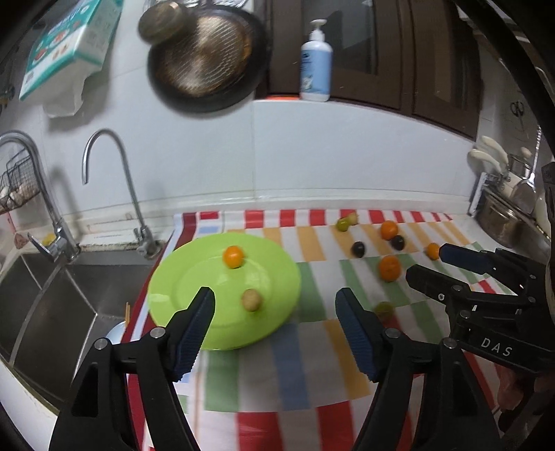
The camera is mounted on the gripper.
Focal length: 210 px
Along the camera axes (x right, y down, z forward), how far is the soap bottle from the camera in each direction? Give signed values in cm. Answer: (7.8, -32.2, 30.6)
